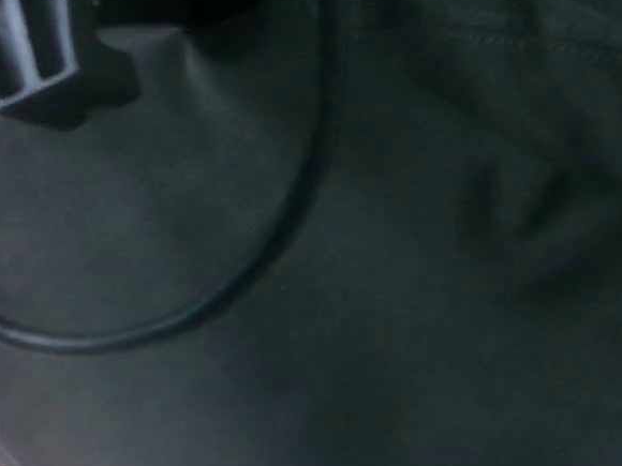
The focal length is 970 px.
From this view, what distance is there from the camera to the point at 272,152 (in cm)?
27.2

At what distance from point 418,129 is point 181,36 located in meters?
0.070

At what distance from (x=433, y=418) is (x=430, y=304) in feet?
0.101

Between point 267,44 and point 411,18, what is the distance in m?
0.041

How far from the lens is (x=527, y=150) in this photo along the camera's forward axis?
26.3 cm

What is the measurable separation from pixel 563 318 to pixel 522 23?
0.083 m

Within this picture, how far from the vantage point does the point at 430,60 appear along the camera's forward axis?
10.65 inches

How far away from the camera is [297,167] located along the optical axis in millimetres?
270

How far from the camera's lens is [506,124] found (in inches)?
10.44

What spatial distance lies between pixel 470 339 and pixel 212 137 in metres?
0.090

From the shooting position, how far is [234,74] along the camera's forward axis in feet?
0.898

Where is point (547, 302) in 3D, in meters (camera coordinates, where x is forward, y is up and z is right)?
(0.258, -0.019, 0.064)

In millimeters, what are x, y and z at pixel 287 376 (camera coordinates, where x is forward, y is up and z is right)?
(265, -39, -6)

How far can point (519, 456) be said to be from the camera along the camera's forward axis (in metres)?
0.255

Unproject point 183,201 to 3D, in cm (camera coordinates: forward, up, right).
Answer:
(27.3, 0.9, -3.5)

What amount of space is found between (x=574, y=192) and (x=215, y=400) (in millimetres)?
113

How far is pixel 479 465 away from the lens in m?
0.257

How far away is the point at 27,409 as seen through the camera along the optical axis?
27.9 cm
